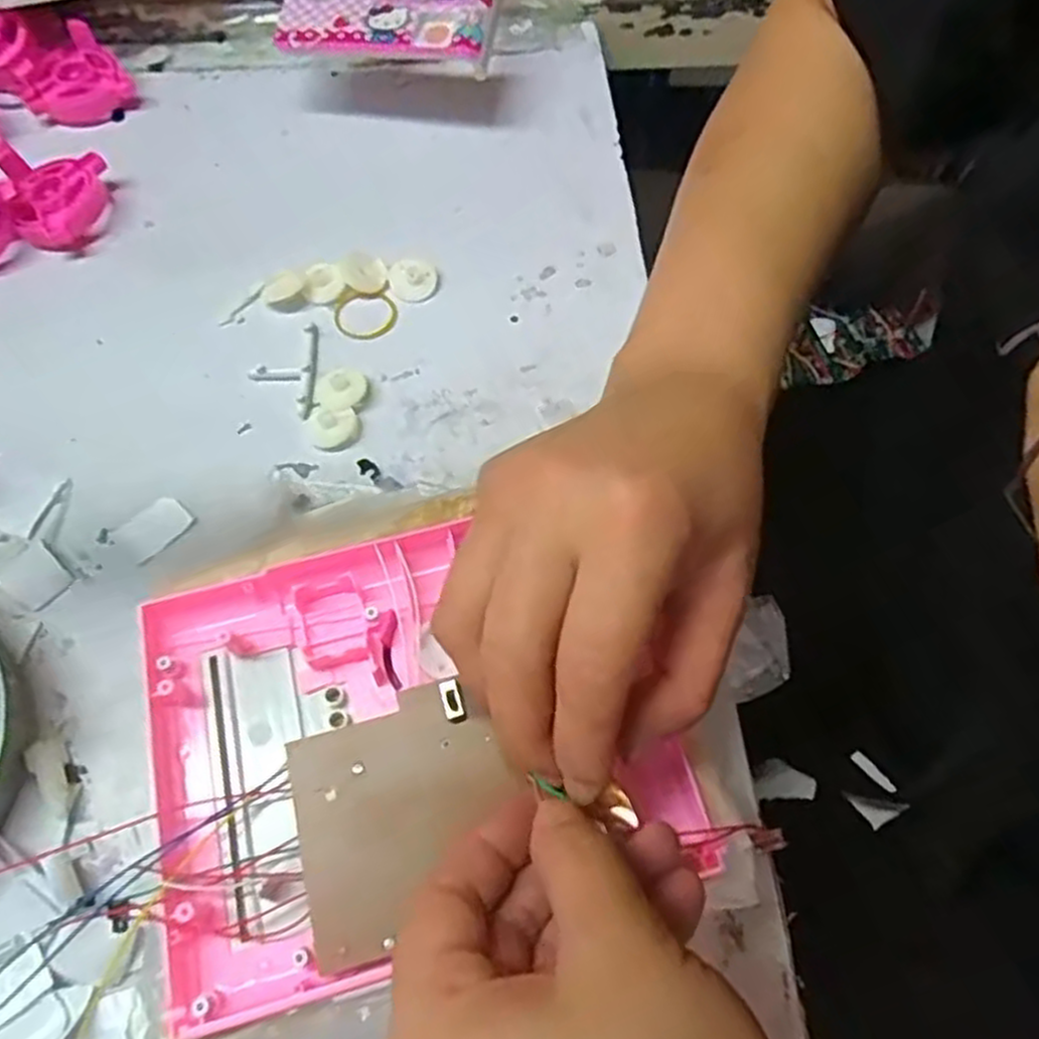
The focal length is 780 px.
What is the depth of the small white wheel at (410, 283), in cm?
38.1
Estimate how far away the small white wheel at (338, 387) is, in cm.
35.2
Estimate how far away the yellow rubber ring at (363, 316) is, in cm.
37.5
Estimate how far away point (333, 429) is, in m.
0.340
